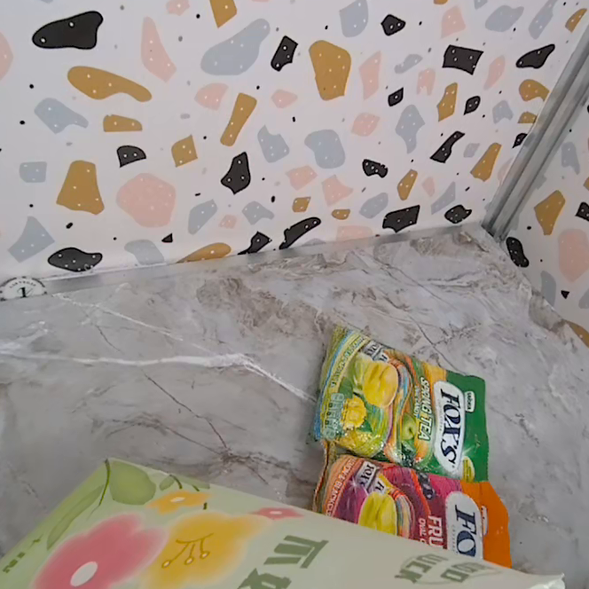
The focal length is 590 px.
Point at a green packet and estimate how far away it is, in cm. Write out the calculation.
Location: (398, 411)
Endpoints: (321, 381), (486, 434)
Apparent size = sqrt((486 - 321)^2 + (434 - 381)^2) = 173 px
Actual size: about 16.2 cm
Distance = focal length * actual size / apparent size = 590 * 16.2 / 173 = 55.2 cm
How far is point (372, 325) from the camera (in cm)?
61.9
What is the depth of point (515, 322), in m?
0.687
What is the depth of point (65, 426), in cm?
45.6
